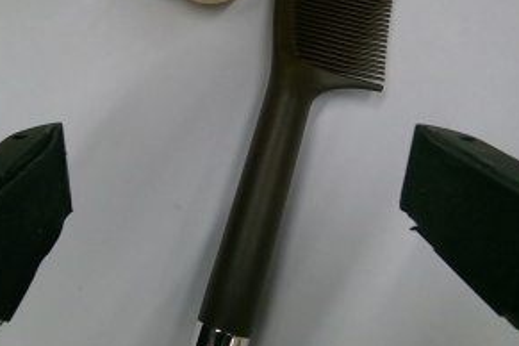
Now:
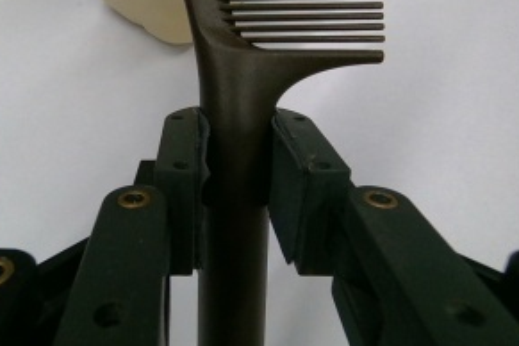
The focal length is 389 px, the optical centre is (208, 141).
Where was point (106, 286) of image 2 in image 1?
on the gripper
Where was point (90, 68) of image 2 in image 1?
[110, 47]
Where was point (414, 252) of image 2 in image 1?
on the gripper
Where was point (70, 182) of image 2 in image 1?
[107, 193]
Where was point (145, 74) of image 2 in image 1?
[177, 47]
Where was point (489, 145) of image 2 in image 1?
out of view
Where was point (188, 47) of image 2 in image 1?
[225, 6]
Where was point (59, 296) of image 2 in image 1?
on the gripper
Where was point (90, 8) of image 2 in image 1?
out of view
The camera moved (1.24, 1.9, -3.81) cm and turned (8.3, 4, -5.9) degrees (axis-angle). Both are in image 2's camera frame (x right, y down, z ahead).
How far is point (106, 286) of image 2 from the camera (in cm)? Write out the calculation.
Same point in image 1: it moves with the camera, so can't triangulate
Estimated depth ~ 5.3 cm
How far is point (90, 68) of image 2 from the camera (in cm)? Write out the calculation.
Same point in image 1: (110, 47)
Lens distortion: small
With the camera's turn undone = (110, 47) rotated by (-8.3, -4, 5.9) degrees = (91, 93)
Parallax in y = 93 - 68 = 25 px
Pixels from centre = 93 - 141 = -48 px
Depth = (focal length * move down - pixels from centre * move ahead) / parallax = (389 * 1.9 - (-48) * (-3.81)) / 25 = (739.1 - 182.88) / 25 = 556.22 / 25 = 22.2 cm
